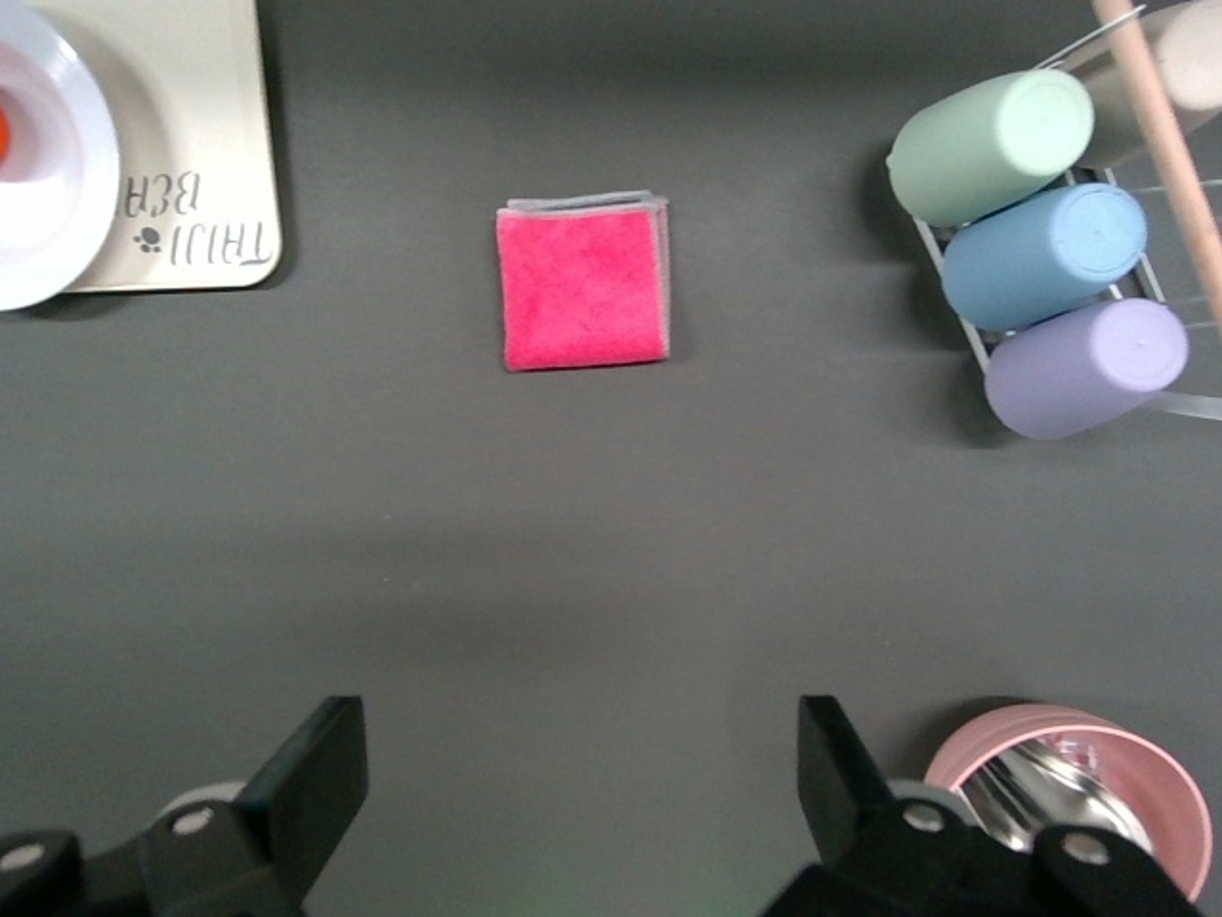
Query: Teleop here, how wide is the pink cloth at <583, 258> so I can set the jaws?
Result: 0.119 m
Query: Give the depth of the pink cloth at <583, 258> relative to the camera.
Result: 0.524 m
